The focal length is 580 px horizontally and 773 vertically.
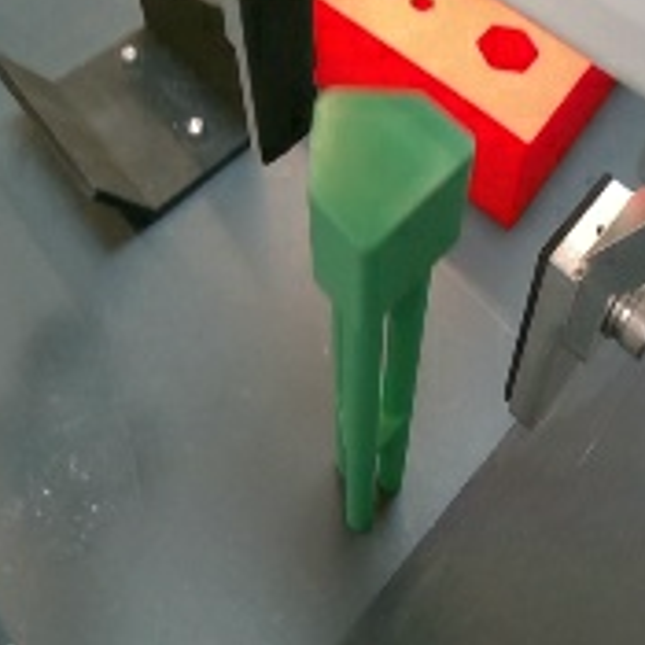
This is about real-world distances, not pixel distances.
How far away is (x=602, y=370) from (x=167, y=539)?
0.662 ft

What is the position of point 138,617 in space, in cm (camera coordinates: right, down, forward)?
(-7.7, 9.3, 24.3)

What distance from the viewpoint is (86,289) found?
32.3cm

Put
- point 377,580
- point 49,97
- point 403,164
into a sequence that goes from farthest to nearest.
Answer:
point 49,97, point 377,580, point 403,164

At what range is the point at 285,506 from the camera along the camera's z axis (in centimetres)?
26.0

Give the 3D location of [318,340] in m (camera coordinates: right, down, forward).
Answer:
(-0.001, 0.007, 0.300)

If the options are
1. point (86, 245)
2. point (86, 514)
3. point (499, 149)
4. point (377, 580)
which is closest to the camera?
point (377, 580)

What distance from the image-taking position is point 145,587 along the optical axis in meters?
0.248

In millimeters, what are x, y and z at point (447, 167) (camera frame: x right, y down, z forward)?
(30, -28, 138)

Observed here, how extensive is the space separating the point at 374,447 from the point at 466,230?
16.2 centimetres

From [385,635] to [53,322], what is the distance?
21.3cm

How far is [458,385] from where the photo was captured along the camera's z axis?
0.284 m

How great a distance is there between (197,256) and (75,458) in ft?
0.338

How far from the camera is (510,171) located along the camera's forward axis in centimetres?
30.5

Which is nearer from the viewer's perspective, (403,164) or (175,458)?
(403,164)

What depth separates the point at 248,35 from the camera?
0.131m

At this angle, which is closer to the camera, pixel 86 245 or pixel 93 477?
pixel 93 477

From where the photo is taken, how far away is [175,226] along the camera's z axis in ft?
1.116

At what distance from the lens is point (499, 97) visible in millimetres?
303

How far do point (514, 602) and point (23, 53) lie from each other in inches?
16.35

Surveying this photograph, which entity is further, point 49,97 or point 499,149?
point 49,97

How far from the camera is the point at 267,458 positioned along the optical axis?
0.272 metres

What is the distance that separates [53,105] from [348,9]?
18.0 cm
